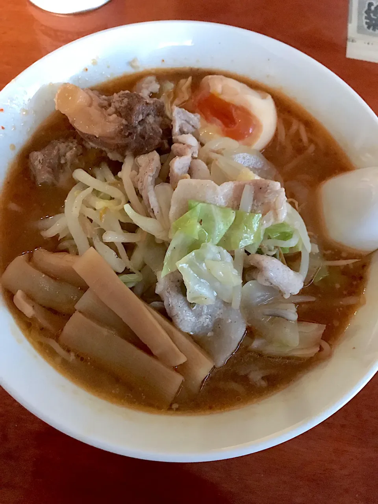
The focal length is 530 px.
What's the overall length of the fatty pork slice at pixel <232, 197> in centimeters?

6.0

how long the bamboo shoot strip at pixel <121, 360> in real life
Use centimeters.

6.9

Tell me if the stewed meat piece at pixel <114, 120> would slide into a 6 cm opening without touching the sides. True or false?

True.

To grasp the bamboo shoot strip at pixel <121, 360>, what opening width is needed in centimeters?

1.8

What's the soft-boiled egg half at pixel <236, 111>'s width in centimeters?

3.6

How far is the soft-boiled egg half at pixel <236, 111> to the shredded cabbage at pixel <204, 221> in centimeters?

10.2

